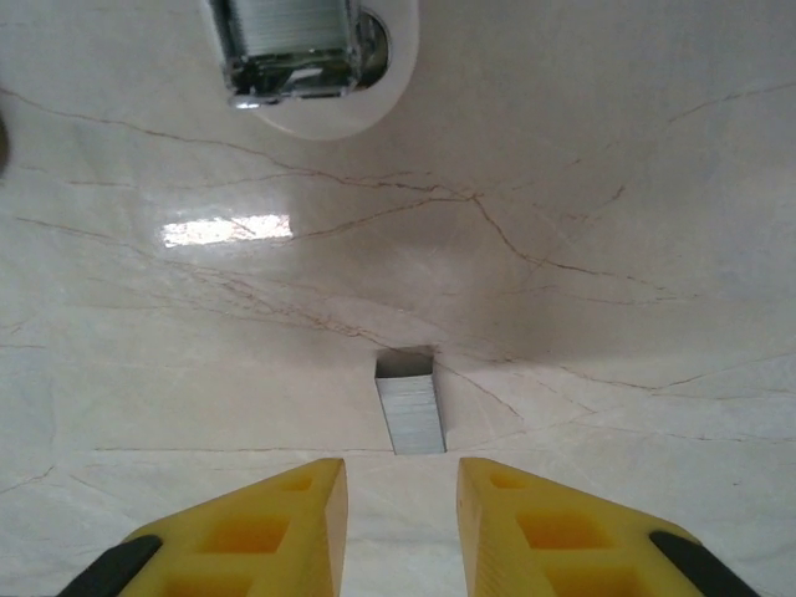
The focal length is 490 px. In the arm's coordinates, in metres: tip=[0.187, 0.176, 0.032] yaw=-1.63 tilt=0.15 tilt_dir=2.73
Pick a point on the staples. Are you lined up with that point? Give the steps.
Staples: pixel (411, 403)
Where the gripper would land: (404, 400)
Offset right in the image ≈ 0.002 m
Offset up in the image ≈ -0.001 m
Image right, in the arm's axes = (cos(yaw), sin(yaw)) = (cos(-1.63), sin(-1.63)) = (-0.059, -0.998)
Image up, in the arm's axes = (-sin(yaw), cos(yaw)) = (0.998, -0.059)
Move = offset right · image right + offset up · image up = 0.002 · (-0.059, -0.998) + (-0.001) · (0.998, -0.059) = (-0.001, -0.002) m
Target = tip + move = (0.187, 0.176) + (-0.001, -0.002) = (0.186, 0.174) m
Distance to move = √((-0.001)² + (-0.002)²) = 0.002 m
Lined up (within 0.02 m)? 0.002 < 0.02, so yes
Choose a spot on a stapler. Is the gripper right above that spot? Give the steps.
Stapler: pixel (300, 51)
Where the gripper would land: (404, 400)
Offset right in the image ≈ -0.010 m
Offset up in the image ≈ 0.075 m
Image right, in the arm's axes = (cos(yaw), sin(yaw)) = (cos(-1.63), sin(-1.63)) = (-0.059, -0.998)
Image up, in the arm's axes = (-sin(yaw), cos(yaw)) = (0.998, -0.059)
Move = offset right · image right + offset up · image up = -0.010 · (-0.059, -0.998) + 0.075 · (0.998, -0.059) = (0.075, 0.006) m
Target = tip + move = (0.187, 0.176) + (0.075, 0.006) = (0.262, 0.182) m
Distance to move = √(0.075² + 0.006²) = 0.075 m
Lined up (within 0.02 m)? 0.075 ≥ 0.02, so no
